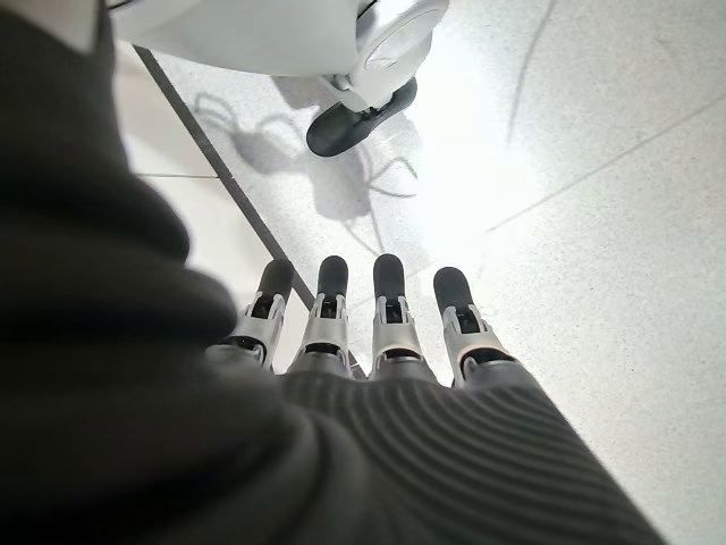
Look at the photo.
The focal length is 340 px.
what depth is the spot at column 621, row 106 at
(A) 9 inches (B) 18 inches (C) 5 inches
(B) 18 inches

Tell me the distance from the viewpoint to the spot at column 331, row 195.
(A) 22 inches (B) 11 inches
(A) 22 inches

Roughly how far is the spot at column 558, row 169 from the spot at column 300, row 293 in the actual scene?
(A) 17 inches (B) 4 inches (C) 2 inches (D) 9 inches
(A) 17 inches

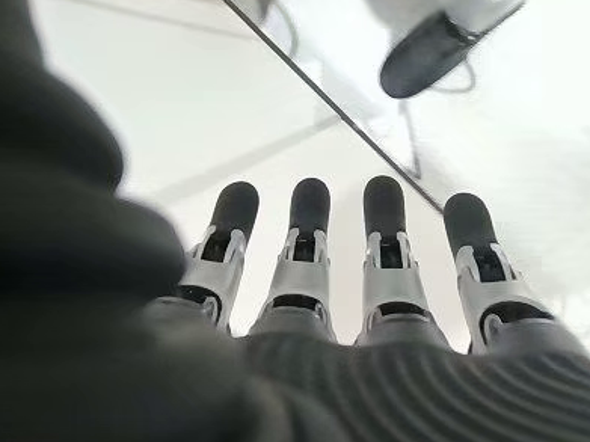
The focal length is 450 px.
what depth is the spot at column 270, row 91 at
(A) 24 inches (B) 34 inches (C) 17 inches
(C) 17 inches

Tell me the distance from the viewpoint to the spot at column 524, row 41.
(A) 9 inches (B) 42 inches (C) 19 inches
(C) 19 inches

Roughly how far is the spot at column 426, row 224 from the spot at column 415, row 11 in the actual scene?
(A) 6 inches (B) 2 inches (C) 10 inches (D) 3 inches
(C) 10 inches

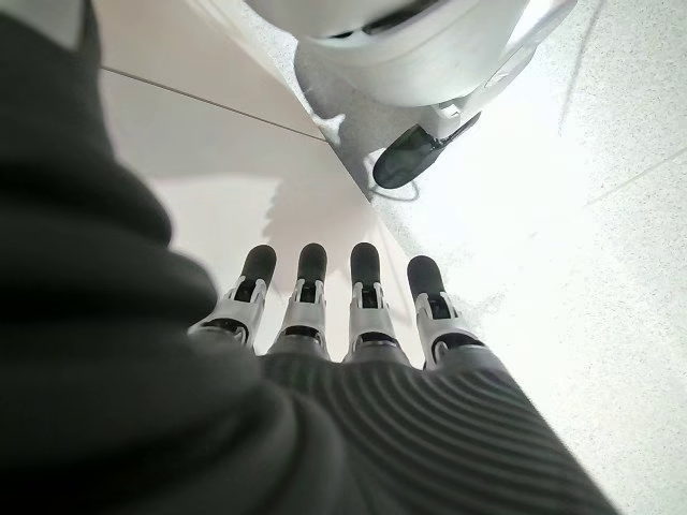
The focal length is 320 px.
what depth is the spot at column 639, row 135 at
(A) 24 inches (B) 17 inches (C) 11 inches
(B) 17 inches

Tell me the distance from the viewpoint to the spot at column 514, row 337.
(A) 21 inches (B) 12 inches
(A) 21 inches

Roughly how far is the spot at column 502, row 207 from the spot at column 514, row 337 in the actual scene?
(A) 18 inches (B) 9 inches (C) 38 inches
(B) 9 inches

